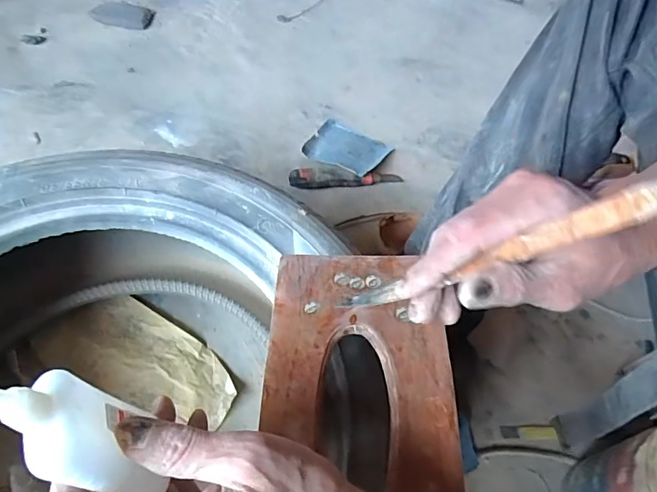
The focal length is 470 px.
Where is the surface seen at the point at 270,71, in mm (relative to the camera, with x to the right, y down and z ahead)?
(-122, -360, 993)

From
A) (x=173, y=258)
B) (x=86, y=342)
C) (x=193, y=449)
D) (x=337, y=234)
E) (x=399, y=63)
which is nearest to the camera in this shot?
(x=193, y=449)

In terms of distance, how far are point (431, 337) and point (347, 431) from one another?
0.356 feet

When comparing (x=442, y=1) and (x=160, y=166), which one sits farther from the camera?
(x=442, y=1)

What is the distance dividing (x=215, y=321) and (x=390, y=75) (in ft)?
2.211

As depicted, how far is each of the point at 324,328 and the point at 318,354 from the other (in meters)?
0.021

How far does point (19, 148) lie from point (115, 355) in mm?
445

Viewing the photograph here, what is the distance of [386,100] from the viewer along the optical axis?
976mm

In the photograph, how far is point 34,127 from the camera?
807 millimetres

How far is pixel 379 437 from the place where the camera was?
362 mm

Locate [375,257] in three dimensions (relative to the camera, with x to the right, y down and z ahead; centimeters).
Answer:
(3.6, 1.0, 37.5)

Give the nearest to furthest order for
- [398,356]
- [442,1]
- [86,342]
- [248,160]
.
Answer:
[398,356], [86,342], [248,160], [442,1]

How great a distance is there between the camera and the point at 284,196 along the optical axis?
50.9 cm

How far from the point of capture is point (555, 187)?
264 mm

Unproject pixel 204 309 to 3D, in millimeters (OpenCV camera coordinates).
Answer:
(-172, 87, 639)

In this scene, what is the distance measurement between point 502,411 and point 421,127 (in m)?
0.536

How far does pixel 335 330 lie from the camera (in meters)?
0.331

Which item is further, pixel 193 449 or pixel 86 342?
pixel 86 342

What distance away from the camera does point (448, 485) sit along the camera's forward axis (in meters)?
0.267

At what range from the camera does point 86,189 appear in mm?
485

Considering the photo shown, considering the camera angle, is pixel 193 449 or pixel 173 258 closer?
pixel 193 449

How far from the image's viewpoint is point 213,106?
899 millimetres

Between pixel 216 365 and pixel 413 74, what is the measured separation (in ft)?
2.462
